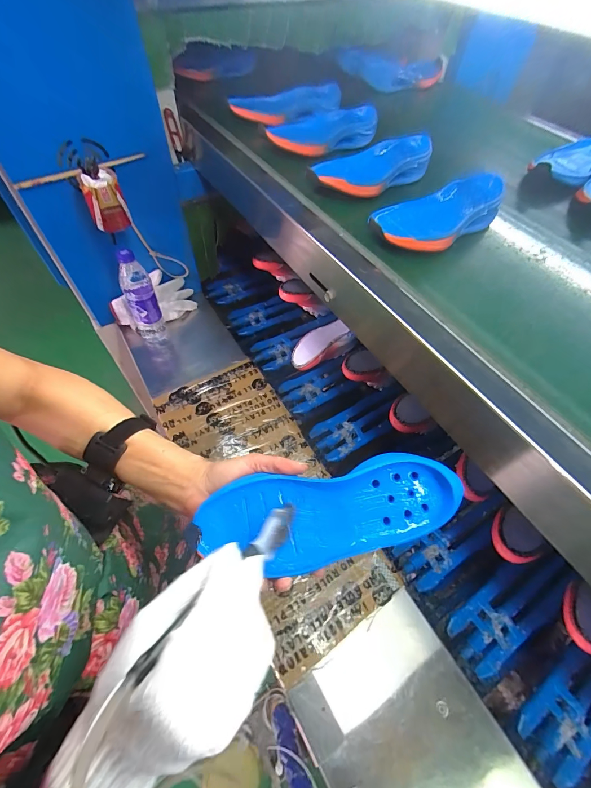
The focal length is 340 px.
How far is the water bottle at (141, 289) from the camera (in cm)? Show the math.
Edges: (124, 249), (154, 340)
True span ≈ 21.5 cm
Span in the image = √((154 − 124)² + (340 − 249)²) = 96 px
Distance = focal length × true span / span in the image = 340 × 21.5 / 96 = 76.1 cm
